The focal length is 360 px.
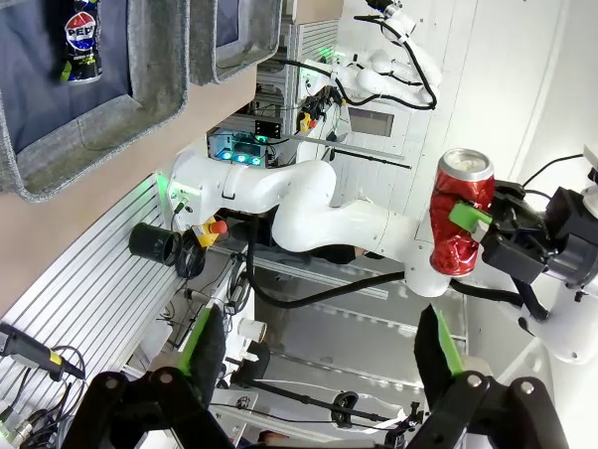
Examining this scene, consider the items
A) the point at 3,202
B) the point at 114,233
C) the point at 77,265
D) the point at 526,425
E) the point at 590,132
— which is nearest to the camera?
the point at 526,425

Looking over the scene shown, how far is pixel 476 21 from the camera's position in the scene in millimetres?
2443

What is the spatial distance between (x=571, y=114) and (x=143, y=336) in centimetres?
290.3

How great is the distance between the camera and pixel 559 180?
2.120 m

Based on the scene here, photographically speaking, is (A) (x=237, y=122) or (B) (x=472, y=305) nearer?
(A) (x=237, y=122)

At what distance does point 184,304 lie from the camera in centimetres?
109.4

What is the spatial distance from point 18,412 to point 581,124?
301.9cm

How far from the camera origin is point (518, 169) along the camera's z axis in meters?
2.982

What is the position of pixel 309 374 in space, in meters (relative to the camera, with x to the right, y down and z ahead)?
(0.087, 1.276, 2.879)

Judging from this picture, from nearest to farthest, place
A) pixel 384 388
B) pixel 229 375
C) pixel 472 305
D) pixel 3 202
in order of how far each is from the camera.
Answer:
pixel 3 202 < pixel 229 375 < pixel 384 388 < pixel 472 305

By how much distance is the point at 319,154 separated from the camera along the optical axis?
2.427 m

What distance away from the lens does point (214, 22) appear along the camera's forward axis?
457 millimetres

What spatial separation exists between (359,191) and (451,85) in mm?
1441

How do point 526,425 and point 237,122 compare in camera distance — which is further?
point 237,122

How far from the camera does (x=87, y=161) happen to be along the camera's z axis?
34.5 centimetres

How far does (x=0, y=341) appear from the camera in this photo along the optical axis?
0.402 meters

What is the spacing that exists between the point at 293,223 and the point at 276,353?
2530 mm

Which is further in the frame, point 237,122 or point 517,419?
point 237,122

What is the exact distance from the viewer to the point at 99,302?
694 mm

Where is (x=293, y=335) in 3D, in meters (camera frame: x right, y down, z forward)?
(-0.050, 0.997, 3.146)

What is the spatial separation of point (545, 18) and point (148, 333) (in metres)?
3.460

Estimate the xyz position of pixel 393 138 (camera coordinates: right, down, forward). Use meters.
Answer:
(0.904, -0.822, 3.298)

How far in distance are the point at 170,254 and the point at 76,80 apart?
55.2 cm
